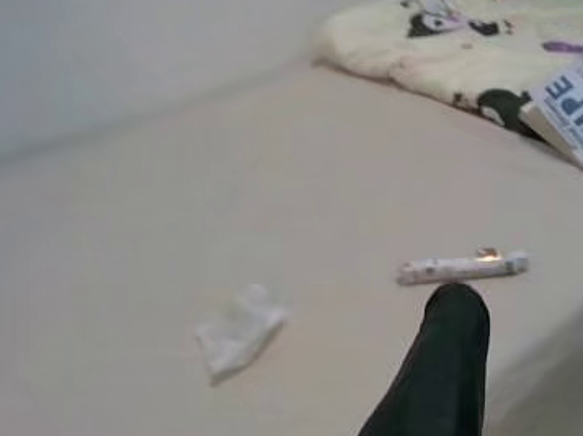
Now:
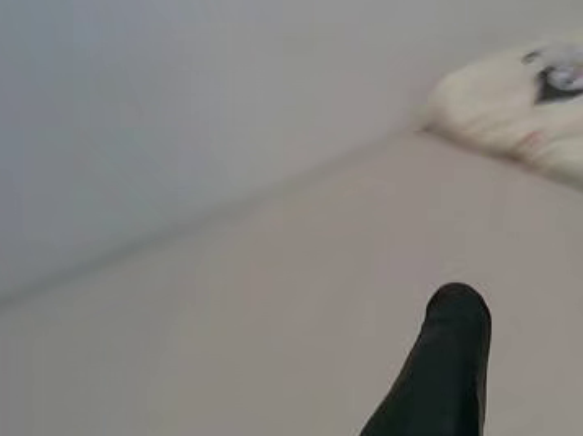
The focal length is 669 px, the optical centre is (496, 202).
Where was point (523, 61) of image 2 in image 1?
[401, 4]
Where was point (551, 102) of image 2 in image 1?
[421, 37]
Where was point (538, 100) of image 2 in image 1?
[410, 35]
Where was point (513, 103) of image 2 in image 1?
[390, 37]
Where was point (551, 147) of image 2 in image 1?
[416, 70]
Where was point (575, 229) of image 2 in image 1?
[429, 128]
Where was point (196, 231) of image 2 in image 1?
[118, 130]
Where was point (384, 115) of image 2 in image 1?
[282, 45]
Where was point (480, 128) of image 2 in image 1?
[362, 56]
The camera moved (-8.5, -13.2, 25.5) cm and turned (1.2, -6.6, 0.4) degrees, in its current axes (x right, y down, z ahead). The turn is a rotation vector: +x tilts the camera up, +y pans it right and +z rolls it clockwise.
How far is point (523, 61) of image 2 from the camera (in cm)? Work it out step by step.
Match in image 1: (401, 4)
Lens distortion: small
Corrected for the turn = (401, 4) rotated by (-1.2, 6.6, -0.4) degrees = (478, 21)
Parallax in x = 478 - 523 = -45 px
Pixels from centre = 478 - 496 = -18 px
Depth = (focal length * move right - pixels from centre * move ahead) / parallax = (669 * (-8.5) - (-18) * 25.5) / (-45) = (-5686.5 - (-459)) / (-45) = -5227.5 / (-45) = 116.2 cm
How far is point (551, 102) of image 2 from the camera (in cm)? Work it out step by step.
Match in image 1: (421, 37)
Lens distortion: small
Corrected for the turn = (421, 37) rotated by (-1.2, 6.6, -0.4) degrees = (497, 53)
Parallax in x = 497 - 551 = -54 px
Pixels from centre = 497 - 496 = 1 px
Depth = (focal length * move right - pixels from centre * move ahead) / parallax = (669 * (-8.5) - 1 * 25.5) / (-54) = (-5686.5 - 25.5) / (-54) = -5712 / (-54) = 105.8 cm
